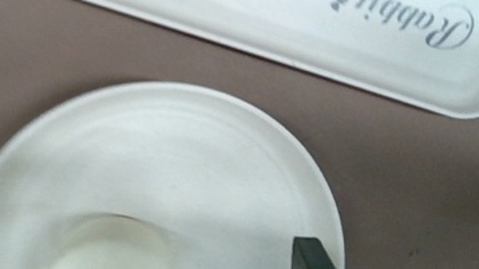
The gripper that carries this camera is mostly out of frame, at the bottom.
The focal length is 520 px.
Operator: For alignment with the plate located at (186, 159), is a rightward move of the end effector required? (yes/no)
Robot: Yes.
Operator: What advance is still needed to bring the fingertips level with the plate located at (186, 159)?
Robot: 11 cm more.
